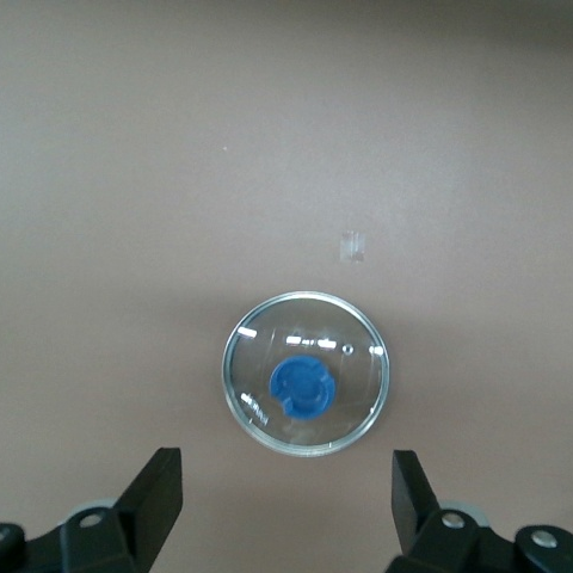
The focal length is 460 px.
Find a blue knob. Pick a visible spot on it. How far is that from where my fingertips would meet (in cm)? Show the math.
Where the fingertips would meet: pixel (287, 466), depth ≈ 16.4 cm
Blue knob: pixel (303, 384), depth ≈ 43.3 cm
Ahead = object depth - fingertip depth = 43.3 - 16.4 = 26.9 cm
Right of the fingertips ≈ -0.1 cm
Down from the fingertips ≈ 2.5 cm
Straight-line distance = √(ahead² + right² + down²) = √(26.9² + (-0.1)² + 2.5²) = 27.0 cm
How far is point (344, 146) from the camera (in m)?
0.456
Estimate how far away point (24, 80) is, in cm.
46.1
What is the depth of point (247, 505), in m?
0.498
